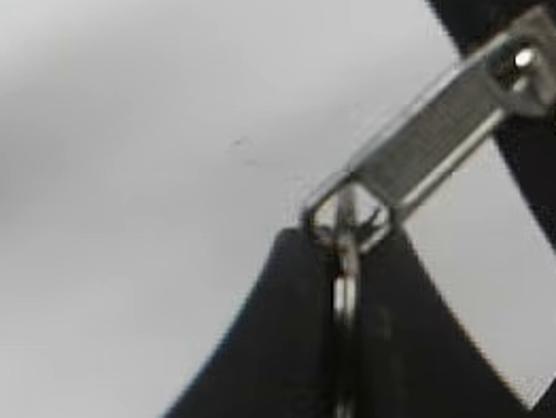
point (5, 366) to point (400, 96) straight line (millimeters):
169
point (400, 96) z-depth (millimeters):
392
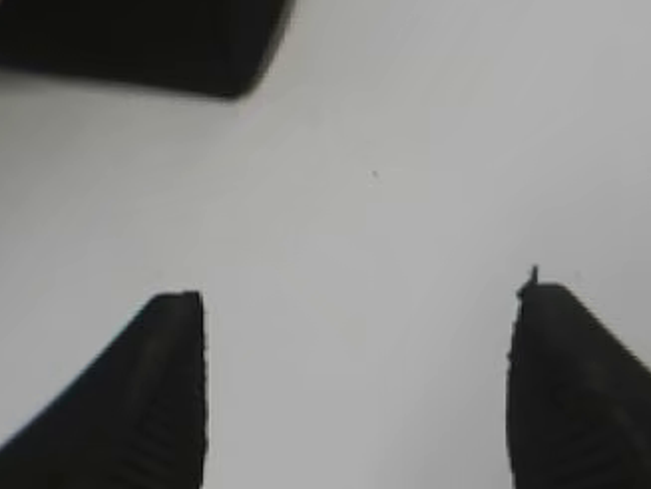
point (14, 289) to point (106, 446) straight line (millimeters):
362
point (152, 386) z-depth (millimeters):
95
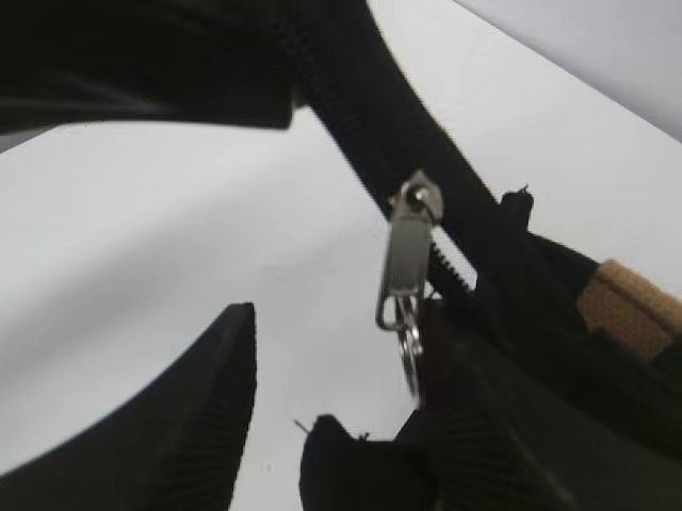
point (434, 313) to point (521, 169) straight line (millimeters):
333
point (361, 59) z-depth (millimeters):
90
